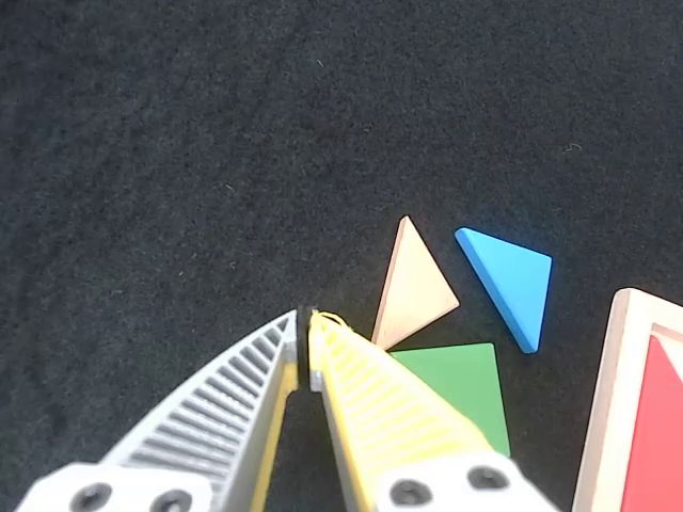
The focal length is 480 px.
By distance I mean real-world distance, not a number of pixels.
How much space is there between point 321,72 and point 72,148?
90 mm

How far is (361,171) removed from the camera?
0.173 metres

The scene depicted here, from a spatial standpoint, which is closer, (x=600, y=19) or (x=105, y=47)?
(x=105, y=47)

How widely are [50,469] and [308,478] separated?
74mm

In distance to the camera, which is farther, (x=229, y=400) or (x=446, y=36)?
(x=446, y=36)

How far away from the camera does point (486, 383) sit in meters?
0.153

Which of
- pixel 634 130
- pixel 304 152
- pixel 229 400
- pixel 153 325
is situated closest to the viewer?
pixel 229 400

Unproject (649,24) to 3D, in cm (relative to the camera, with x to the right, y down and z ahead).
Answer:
(13.6, -9.7, 20.6)

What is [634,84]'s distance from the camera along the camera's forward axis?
198 mm

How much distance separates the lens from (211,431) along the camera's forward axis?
3.46 inches

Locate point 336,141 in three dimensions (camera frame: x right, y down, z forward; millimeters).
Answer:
(2, -39, 174)

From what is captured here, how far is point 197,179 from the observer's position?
0.163 metres

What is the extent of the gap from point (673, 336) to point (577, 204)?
0.056 m

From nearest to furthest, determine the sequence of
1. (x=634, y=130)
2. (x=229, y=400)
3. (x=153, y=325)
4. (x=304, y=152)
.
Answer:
(x=229, y=400) < (x=153, y=325) < (x=304, y=152) < (x=634, y=130)

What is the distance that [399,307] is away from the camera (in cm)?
15.5

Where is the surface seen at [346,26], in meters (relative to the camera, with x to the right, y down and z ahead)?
(0.006, -0.085, 0.185)

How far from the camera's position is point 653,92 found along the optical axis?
7.82 inches

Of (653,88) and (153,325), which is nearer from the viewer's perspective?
(153,325)

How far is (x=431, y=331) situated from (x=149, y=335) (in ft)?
0.297

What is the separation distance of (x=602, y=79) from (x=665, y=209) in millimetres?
57

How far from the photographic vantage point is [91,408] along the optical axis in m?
0.143

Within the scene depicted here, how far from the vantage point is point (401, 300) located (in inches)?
6.13

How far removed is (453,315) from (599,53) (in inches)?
5.01
